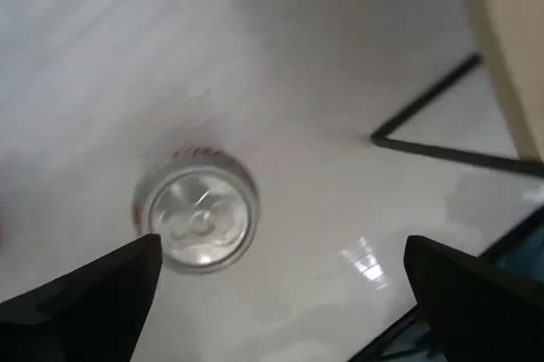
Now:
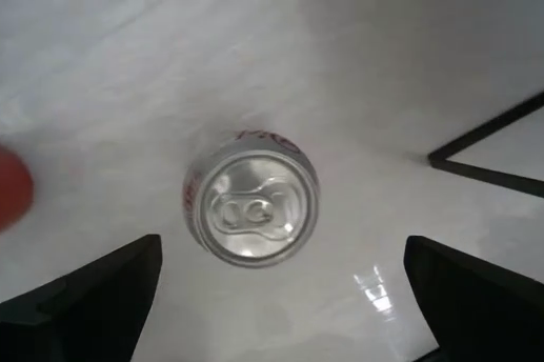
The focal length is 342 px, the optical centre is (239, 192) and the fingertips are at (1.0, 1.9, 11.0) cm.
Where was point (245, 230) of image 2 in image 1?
[194, 242]
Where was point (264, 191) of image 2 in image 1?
[202, 204]
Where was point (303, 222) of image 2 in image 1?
[246, 224]
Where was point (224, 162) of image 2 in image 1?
[162, 183]
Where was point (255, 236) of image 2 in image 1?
[204, 245]
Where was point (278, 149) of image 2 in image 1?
[210, 164]
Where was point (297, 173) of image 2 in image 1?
[231, 181]
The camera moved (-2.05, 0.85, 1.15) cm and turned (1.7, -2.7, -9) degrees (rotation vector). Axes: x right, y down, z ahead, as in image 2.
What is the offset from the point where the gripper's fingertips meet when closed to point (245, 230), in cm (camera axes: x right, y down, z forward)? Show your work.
In image 1: (194, 242)
Lens distortion: small
Corrected for the turn = (194, 242) rotated by (-1.7, 2.7, 9) degrees = (202, 246)
Shift in x = 202 - 245 = -43 px
Pixels from centre = 202 - 239 = -37 px
Depth = (focal length × move right - pixels from centre × move ahead) / shift = (342 × (-2.05) - (-37) × 1.15) / (-43) = (-701.1 - (-42.55)) / (-43) = -658.55 / (-43) = 15.3 cm
Right of the camera = (x - centre x) × depth / focal length = (245 - 239) × 15.3 / 342 = 0.3 cm
Down from the camera = (y - centre y) × depth / focal length = (230 - 192) × 15.3 / 342 = 1.7 cm
Offset = (right, down, depth) - fingertips = (0.3, 1.7, 15.3) - (1.0, 1.9, 11.0) = (-0.7, -0.2, 4.3) cm
Between the fingers? no
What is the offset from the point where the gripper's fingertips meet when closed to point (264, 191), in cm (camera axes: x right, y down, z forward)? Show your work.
In image 1: (202, 204)
Lens distortion: small
Corrected for the turn = (202, 204) rotated by (-1.7, 2.7, 9) degrees = (216, 209)
Shift in x = 216 - 264 = -48 px
Pixels from centre = 216 - 239 = -23 px
Depth = (focal length × move right - pixels from centre × move ahead) / shift = (342 × (-2.05) - (-23) × 1.15) / (-48) = (-701.1 - (-26.45)) / (-48) = -674.65 / (-48) = 14.1 cm
Right of the camera = (x - centre x) × depth / focal length = (264 - 239) × 14.1 / 342 = 1.0 cm
Down from the camera = (y - centre y) × depth / focal length = (191 - 192) × 14.1 / 342 = 0.0 cm
Offset = (right, down, depth) - fingertips = (1.0, 0.0, 14.1) - (1.0, 1.9, 11.0) = (0.0, -1.9, 3.1) cm
Between the fingers? no
